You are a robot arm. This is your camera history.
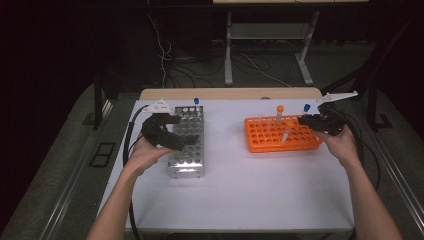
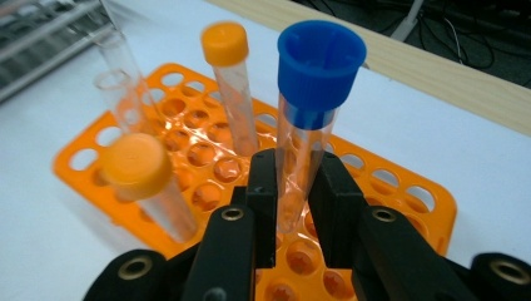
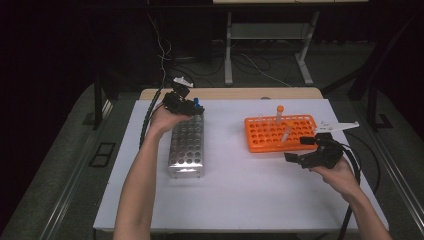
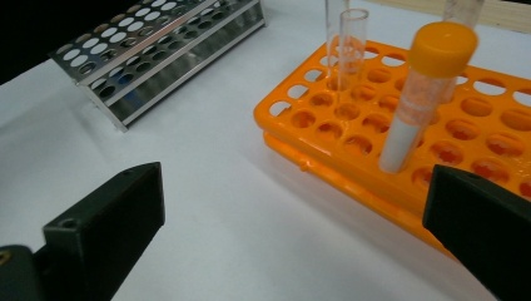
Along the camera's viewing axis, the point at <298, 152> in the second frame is 2.6 inches out.
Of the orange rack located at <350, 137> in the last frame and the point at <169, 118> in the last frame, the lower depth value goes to the orange rack located at <350, 137> in the last frame.
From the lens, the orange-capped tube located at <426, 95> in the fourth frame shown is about 4.3 inches away.
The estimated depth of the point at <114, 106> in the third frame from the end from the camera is 5.3 inches.
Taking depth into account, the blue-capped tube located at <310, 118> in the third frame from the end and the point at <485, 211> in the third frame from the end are 8.9 inches apart.
